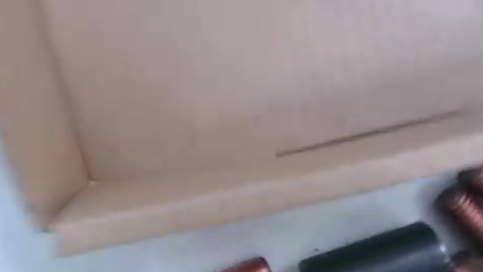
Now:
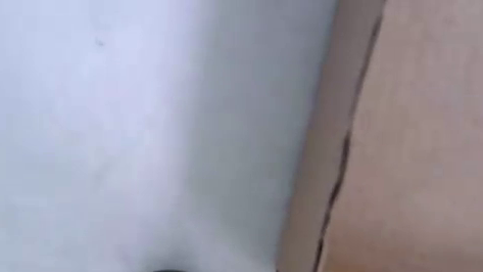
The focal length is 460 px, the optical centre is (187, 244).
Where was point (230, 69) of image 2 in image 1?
out of view
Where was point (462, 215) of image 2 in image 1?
[253, 51]
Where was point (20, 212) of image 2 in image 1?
out of view
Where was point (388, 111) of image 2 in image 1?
out of view
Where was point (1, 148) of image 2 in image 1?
out of view
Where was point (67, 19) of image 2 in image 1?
out of view
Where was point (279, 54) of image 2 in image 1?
out of view
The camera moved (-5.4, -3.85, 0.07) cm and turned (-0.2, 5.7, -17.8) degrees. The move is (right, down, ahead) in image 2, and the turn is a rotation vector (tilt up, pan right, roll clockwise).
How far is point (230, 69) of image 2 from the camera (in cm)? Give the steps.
Same point in image 1: out of view, so can't triangulate
Estimated depth ≈ 11.7 cm
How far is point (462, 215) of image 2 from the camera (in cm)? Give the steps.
Same point in image 1: (253, 51)
Lens distortion: small
With the camera's turn undone = (253, 51) rotated by (0.2, -5.7, 17.8) degrees = (263, 74)
Shift in x = 263 - 462 = -199 px
Pixels from centre = 263 - 187 = 76 px
Depth = (focal length × move right - pixels from centre × move ahead) / shift = (460 × (-5.4) - 76 × 0.07) / (-199) = (-2484 - 5.32) / (-199) = -2489.32 / (-199) = 12.5 cm
